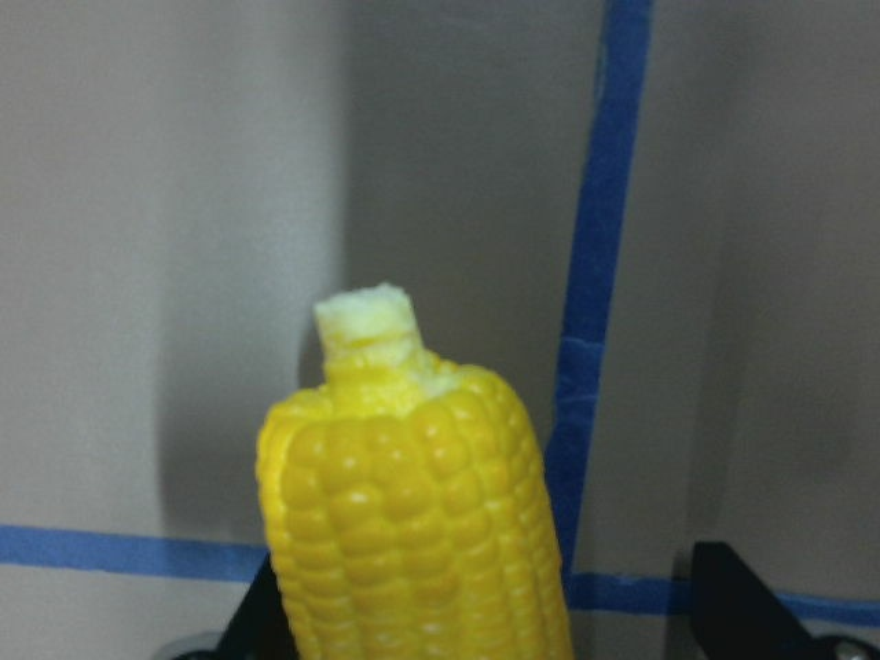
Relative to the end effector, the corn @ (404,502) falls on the left.
